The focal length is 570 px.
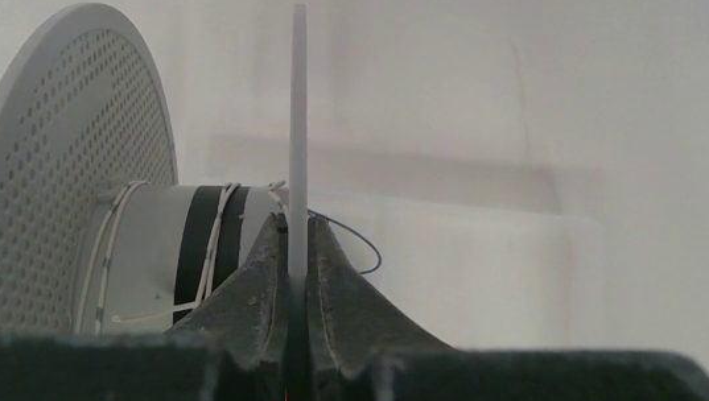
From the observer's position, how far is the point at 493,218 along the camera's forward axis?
45.8 cm

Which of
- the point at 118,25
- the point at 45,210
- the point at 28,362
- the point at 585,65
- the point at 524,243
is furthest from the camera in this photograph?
the point at 585,65

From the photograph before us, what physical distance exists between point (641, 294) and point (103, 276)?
40.8 cm

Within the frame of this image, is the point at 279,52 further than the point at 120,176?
Yes

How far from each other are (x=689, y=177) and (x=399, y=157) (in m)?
0.225

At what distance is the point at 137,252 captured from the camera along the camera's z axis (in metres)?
0.157

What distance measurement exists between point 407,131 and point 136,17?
270mm

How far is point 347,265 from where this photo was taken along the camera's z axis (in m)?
0.108

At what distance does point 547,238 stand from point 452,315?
0.096 m

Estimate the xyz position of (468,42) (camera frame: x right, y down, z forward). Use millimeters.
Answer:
(97, -137, 493)

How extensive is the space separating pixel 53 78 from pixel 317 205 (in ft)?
1.088

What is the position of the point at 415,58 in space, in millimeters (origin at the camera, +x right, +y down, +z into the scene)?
(52, -123, 490)

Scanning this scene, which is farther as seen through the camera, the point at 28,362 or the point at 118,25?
the point at 118,25

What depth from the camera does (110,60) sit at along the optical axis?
0.548 ft

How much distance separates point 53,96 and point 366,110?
0.359 meters

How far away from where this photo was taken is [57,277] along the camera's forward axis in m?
0.139

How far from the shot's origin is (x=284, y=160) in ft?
1.543

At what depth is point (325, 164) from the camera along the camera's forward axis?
18.47 inches

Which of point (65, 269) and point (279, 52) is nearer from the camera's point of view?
point (65, 269)

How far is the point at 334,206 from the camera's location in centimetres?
46.1

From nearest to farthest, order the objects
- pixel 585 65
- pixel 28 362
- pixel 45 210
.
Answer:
1. pixel 28 362
2. pixel 45 210
3. pixel 585 65

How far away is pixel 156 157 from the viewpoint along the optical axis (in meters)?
0.210

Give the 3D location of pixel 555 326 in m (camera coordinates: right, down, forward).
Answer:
(0.147, 0.092, 0.440)
